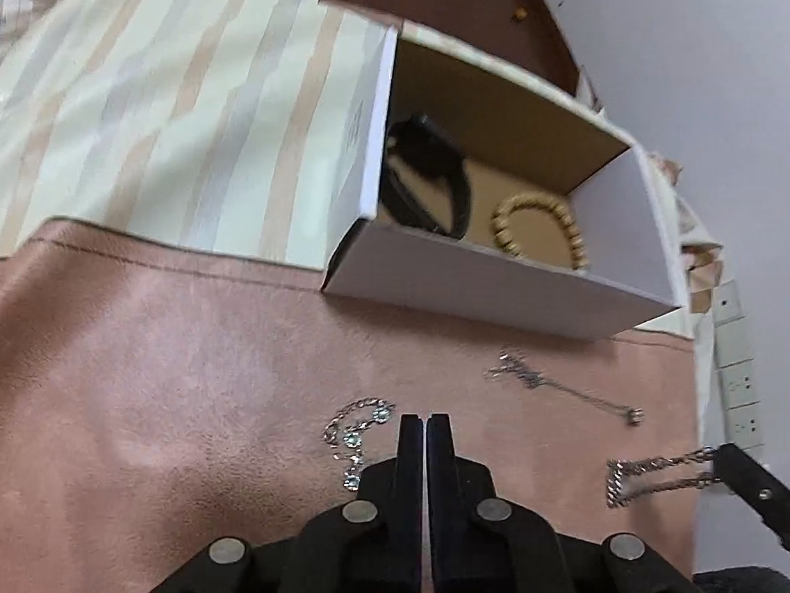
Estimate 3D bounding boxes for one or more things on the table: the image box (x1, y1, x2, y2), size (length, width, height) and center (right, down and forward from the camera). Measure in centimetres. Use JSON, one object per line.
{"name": "white cardboard box", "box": [323, 24, 687, 340], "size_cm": [18.9, 12.9, 7.0], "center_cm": [6.0, -5.4, 21.9]}

